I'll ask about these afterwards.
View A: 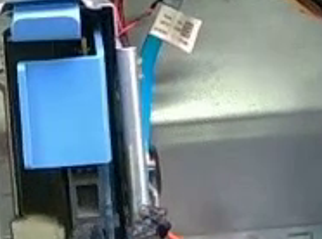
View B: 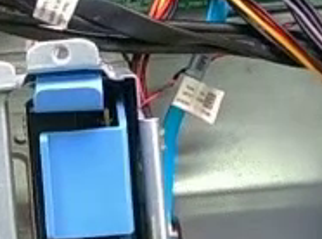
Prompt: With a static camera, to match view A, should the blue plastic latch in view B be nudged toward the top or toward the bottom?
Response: Toward the top

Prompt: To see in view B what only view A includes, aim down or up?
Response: Down

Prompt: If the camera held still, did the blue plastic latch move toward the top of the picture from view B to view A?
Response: Yes

